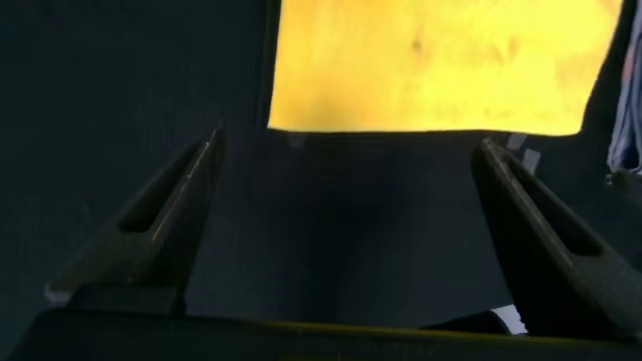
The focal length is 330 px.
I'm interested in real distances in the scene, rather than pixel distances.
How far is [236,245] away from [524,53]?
0.872 feet

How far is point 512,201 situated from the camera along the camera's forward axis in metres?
0.096

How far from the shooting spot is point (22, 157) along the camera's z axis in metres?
0.186

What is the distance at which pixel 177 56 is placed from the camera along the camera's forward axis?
0.193 metres

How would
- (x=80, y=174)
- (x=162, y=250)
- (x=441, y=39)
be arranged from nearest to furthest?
(x=162, y=250)
(x=80, y=174)
(x=441, y=39)

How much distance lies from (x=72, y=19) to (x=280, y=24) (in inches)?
4.47

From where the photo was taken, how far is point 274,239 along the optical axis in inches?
9.87

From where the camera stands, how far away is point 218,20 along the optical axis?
19.2 cm

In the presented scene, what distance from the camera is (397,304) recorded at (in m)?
0.311

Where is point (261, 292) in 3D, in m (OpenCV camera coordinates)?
(-0.044, 0.092, 0.264)

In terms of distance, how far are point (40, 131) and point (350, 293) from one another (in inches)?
9.97

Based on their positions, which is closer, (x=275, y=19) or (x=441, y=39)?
(x=275, y=19)

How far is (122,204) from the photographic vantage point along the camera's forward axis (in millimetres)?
211

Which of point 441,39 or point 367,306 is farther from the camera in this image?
point 367,306

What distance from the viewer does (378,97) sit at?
9.11 inches

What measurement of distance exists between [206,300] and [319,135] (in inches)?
6.10

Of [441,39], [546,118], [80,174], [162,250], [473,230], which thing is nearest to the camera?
[162,250]

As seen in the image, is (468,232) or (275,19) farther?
(468,232)

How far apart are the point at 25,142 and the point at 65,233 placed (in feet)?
0.195

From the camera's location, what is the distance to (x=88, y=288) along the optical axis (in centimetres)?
6.3

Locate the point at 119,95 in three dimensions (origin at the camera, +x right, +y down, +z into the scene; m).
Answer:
(-0.116, -0.050, 0.191)

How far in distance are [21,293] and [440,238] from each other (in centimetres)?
32.0

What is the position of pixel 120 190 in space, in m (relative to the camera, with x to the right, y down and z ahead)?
(-0.125, 0.007, 0.208)
